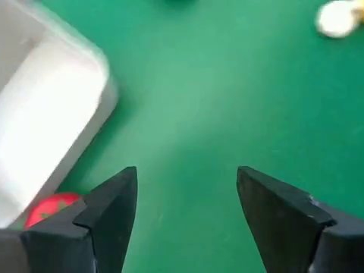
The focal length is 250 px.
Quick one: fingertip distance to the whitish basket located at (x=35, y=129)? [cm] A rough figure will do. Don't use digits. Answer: Twenty-four centimetres
